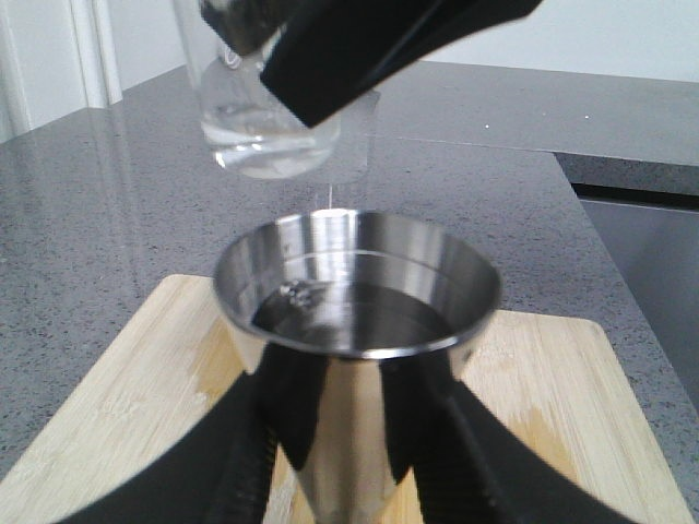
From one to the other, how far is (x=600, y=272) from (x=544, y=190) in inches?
6.52

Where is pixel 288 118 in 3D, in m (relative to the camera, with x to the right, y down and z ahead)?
(-0.018, -0.035, 0.156)

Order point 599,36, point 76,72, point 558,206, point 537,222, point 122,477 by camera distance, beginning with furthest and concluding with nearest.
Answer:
point 599,36
point 76,72
point 558,206
point 537,222
point 122,477

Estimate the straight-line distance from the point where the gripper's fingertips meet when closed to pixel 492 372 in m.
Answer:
0.193

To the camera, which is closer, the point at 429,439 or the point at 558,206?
the point at 429,439

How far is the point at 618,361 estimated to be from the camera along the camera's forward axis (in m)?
0.331

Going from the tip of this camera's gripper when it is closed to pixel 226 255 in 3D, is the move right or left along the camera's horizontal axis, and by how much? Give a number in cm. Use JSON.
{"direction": "left", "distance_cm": 2.1}

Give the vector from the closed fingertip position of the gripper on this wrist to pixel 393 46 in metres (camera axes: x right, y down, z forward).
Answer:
(0.012, -0.084, 0.027)

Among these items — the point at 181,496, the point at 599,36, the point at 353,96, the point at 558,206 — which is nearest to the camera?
the point at 181,496

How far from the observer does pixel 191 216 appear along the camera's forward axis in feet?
1.552

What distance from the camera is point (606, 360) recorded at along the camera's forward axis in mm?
304

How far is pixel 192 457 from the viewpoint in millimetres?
74

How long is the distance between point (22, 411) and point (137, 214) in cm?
22.8

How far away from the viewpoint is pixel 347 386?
7.4 centimetres

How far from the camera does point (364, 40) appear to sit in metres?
0.140

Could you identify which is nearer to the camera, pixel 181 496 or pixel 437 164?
pixel 181 496

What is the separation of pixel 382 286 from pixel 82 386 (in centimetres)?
21.3

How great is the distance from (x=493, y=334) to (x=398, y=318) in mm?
224

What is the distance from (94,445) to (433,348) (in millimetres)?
217

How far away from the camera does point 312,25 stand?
0.442 feet

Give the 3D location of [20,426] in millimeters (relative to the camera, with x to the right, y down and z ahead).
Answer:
(-160, 90, 263)

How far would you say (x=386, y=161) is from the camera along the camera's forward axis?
63.2 centimetres

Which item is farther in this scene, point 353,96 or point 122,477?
point 122,477

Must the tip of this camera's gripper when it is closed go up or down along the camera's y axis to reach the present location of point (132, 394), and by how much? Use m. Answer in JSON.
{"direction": "down", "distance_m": 0.041}

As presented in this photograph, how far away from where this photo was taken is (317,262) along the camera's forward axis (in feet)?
0.362

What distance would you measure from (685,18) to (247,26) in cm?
123.2

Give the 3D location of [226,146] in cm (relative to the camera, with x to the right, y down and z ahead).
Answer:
(-3.7, -2.8, 16.0)
